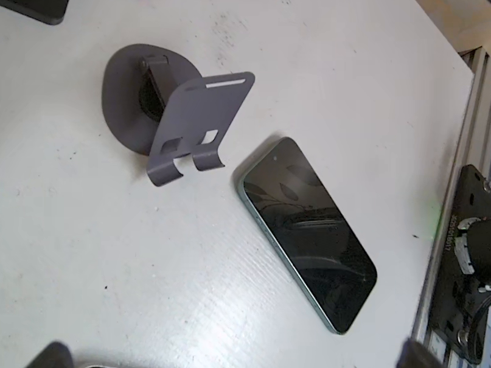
which is deeper the phone @ column 285, row 196 or the grey stand @ column 168, row 109 -> phone
I need the length of the phone @ column 285, row 196. Measure in meters. -> 0.145
